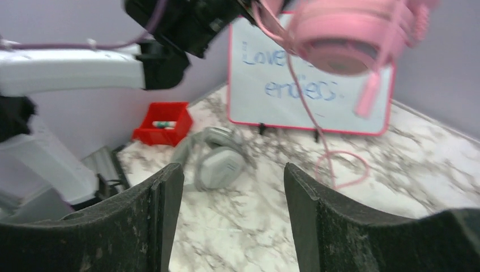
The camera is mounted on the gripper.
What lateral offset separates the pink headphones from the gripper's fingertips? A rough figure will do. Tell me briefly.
89 mm to the right or so.
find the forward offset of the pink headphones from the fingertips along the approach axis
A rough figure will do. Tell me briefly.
Close to 101 mm.
